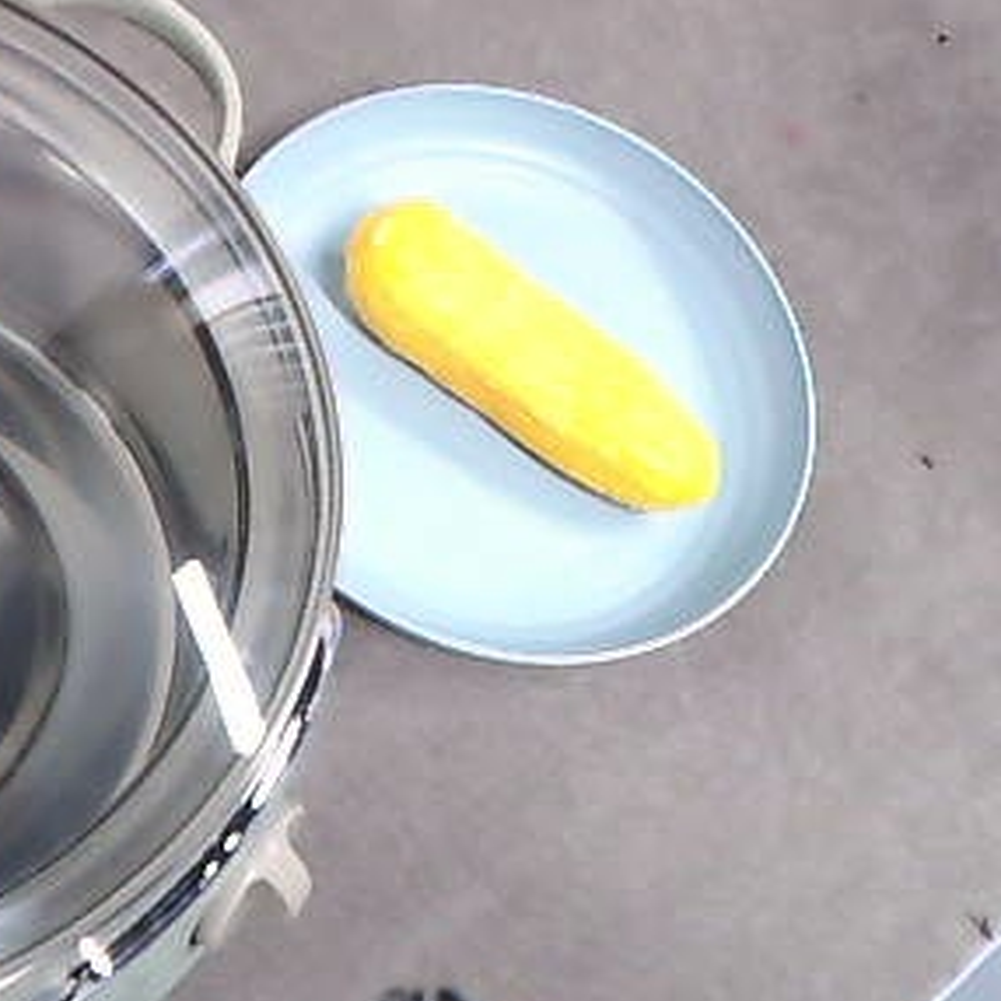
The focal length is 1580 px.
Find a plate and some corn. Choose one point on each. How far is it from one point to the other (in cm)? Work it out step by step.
Plate: at (477, 547), depth ≈ 48.6 cm
Corn: at (439, 292), depth ≈ 47.7 cm
Offset in the image plane ≈ 7.7 cm
Depth offset = 48.6 − 47.7 = 0.9 cm
Distance = √(offset in the image plane² + depth offset²) = √(7.7² + 0.9²) = 7.8 cm
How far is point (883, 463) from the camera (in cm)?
53.8
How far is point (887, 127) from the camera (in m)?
0.584
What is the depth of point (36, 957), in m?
0.291
